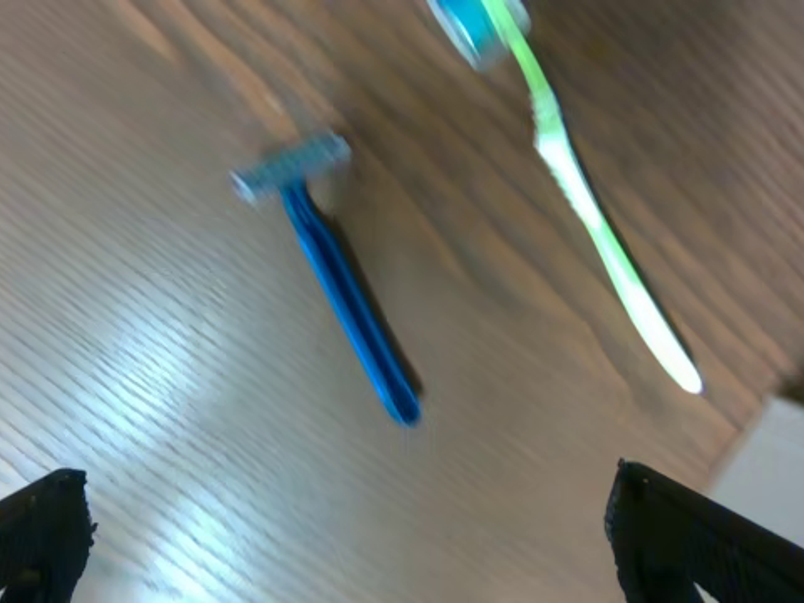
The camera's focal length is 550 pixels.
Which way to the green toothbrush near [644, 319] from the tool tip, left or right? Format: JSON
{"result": "right"}
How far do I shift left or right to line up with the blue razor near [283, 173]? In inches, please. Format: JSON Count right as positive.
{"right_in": -0.8}
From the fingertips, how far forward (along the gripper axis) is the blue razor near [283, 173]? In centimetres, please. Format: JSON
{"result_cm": 12.9}
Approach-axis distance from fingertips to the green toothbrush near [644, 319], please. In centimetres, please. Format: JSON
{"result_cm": 12.1}
